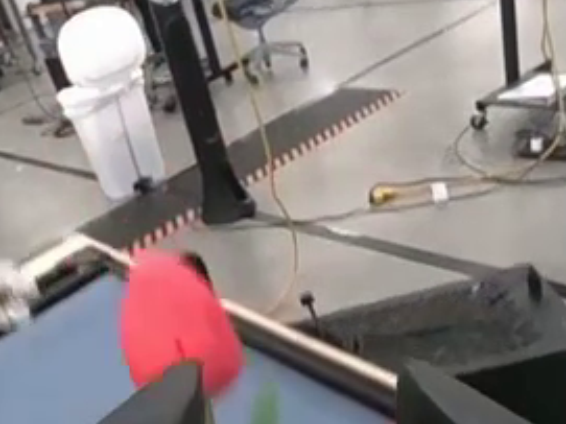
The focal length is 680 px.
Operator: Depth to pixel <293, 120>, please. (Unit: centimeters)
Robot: ~404.6 centimeters
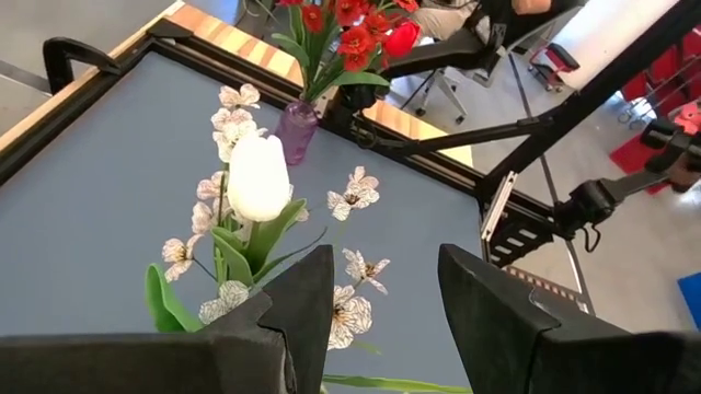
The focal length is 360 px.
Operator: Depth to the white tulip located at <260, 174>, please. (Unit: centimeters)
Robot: ~18.3 centimeters
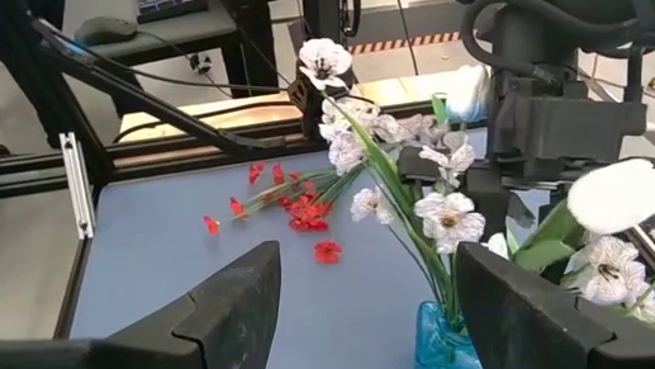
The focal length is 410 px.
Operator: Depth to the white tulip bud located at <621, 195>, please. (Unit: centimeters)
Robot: ~19.6 centimeters
